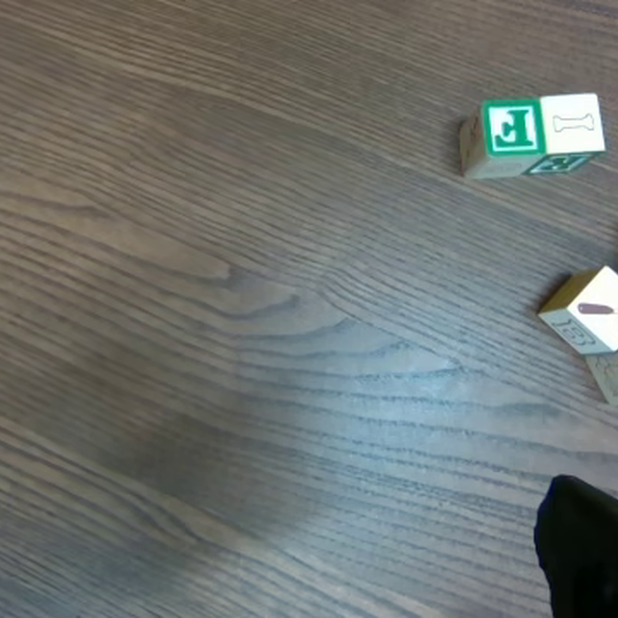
[request] Left or right of the claw is the pale wooden cube near (596, 309)?
[reply] right
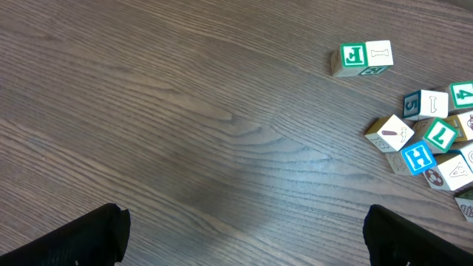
[request] Left or right of the claw is the blue-lettered block near (417, 156)?
[reply] right
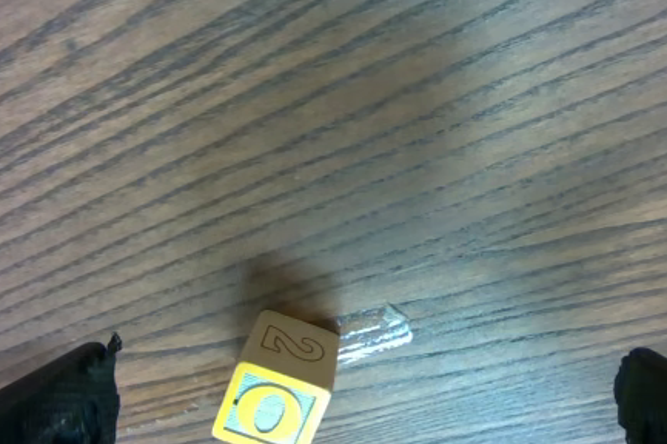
[request] Left or right of the claw is the yellow cube near (279, 392)?
[reply] left
